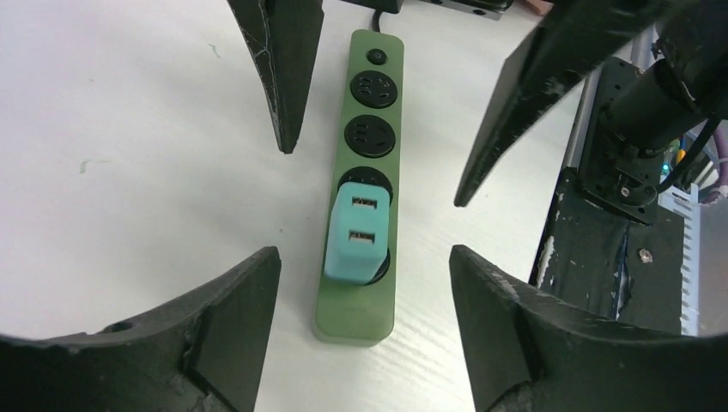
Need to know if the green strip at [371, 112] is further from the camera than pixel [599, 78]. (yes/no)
no
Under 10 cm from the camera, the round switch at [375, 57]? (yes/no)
no
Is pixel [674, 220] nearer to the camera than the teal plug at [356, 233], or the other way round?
Pretty sure it's the teal plug at [356, 233].
